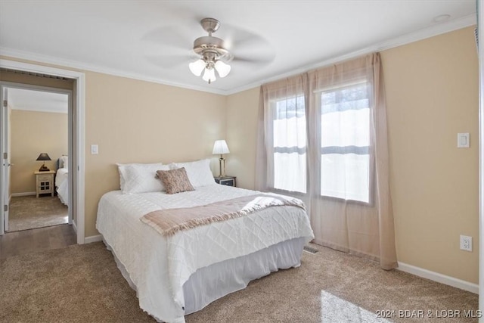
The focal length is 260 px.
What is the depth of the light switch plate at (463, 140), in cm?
220.3
